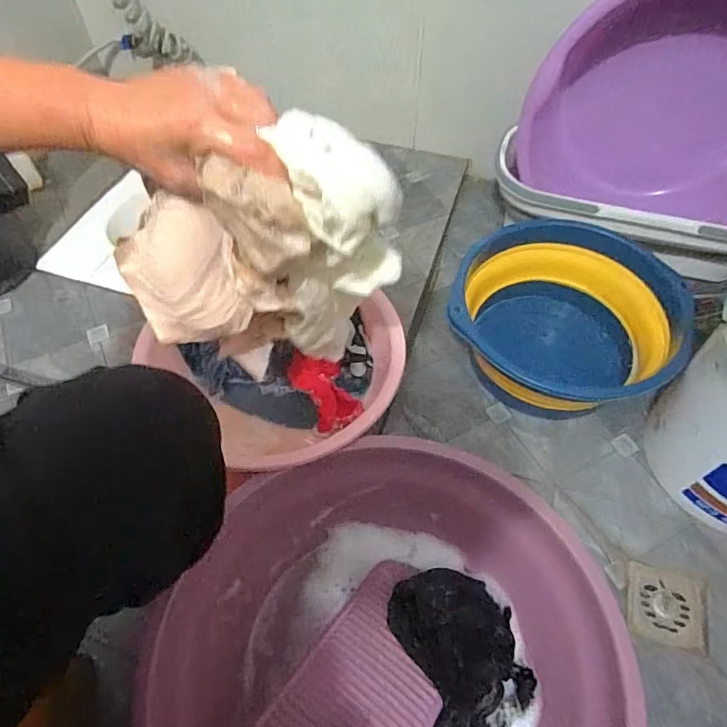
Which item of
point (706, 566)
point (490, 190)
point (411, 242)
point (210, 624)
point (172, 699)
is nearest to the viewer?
point (172, 699)

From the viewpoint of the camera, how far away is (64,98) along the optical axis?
328mm

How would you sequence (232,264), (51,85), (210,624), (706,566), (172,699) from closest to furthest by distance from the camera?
(51,85)
(232,264)
(172,699)
(210,624)
(706,566)

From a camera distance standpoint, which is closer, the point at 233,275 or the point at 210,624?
the point at 233,275

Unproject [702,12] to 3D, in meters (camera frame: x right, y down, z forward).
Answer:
(0.573, -0.590, 0.857)

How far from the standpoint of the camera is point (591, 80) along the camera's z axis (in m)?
0.979

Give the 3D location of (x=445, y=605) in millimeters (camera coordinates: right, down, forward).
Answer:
(101, 301, 609)

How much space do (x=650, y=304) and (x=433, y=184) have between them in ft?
1.729

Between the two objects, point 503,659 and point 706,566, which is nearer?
point 503,659

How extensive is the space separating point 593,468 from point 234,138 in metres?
0.721

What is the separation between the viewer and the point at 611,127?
1.034 meters

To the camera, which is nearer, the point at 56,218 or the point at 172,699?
the point at 172,699

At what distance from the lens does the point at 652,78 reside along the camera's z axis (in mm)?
958

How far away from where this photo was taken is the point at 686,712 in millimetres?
611

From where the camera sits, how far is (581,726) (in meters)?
0.527

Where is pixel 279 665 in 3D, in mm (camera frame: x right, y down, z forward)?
(-105, 381, 619)

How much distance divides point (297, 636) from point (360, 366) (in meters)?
0.384

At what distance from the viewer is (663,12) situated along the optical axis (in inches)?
34.32

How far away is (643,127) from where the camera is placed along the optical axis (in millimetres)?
1019

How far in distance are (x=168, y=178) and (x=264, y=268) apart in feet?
0.301

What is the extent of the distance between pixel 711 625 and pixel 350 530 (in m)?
0.511

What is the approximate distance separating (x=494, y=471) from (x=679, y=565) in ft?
1.172

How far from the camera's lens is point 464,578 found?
641mm
